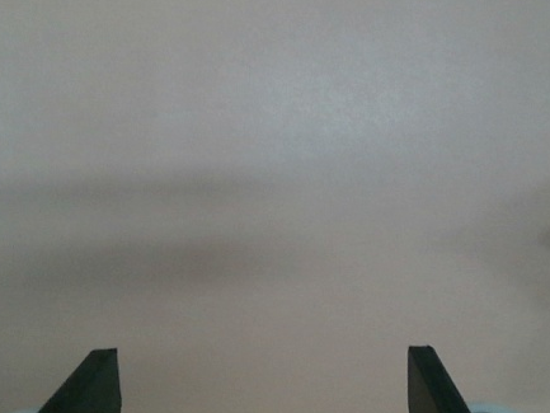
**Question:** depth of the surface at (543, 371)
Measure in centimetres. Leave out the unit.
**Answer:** 62.2

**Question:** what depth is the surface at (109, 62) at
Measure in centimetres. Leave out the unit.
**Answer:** 55.4

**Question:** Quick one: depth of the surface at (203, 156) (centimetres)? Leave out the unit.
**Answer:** 57.2

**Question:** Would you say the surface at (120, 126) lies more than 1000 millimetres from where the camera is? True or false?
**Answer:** false

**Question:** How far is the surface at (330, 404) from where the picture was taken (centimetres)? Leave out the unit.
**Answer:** 62.0

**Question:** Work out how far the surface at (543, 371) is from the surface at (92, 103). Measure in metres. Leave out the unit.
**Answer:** 0.643

